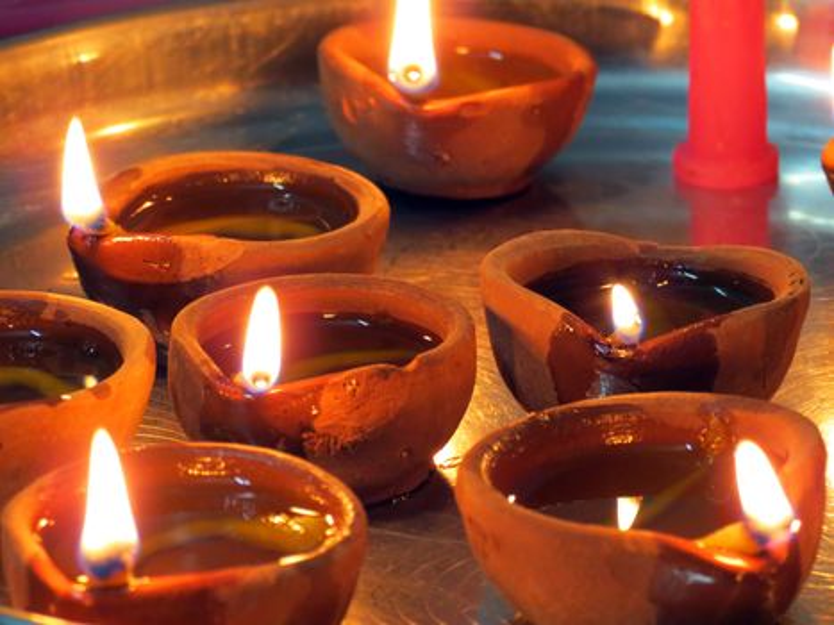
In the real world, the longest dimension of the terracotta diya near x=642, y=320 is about 6.2 cm.
